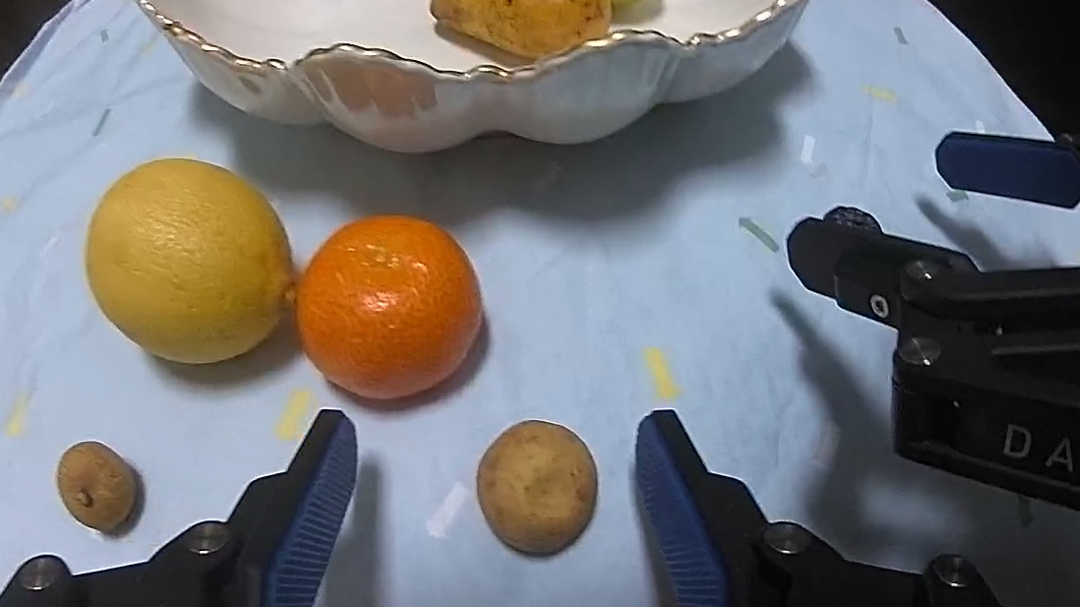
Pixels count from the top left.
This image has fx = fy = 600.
Can I get the width of the mandarin near <390, 293> (centimetres)? Leave out the unit. 4.4
Which one's further back, the white scalloped bowl or the mandarin near <390, 293>? white scalloped bowl
Which is further off, the lemon or the mango? mango
